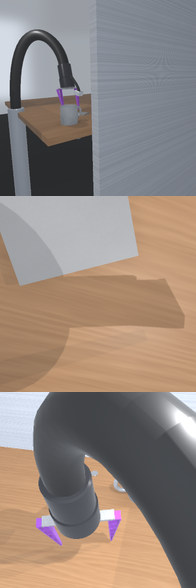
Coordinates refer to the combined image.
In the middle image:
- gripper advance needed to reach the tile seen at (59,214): 2.1 cm
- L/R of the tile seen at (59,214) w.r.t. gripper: left
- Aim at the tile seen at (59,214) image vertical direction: up
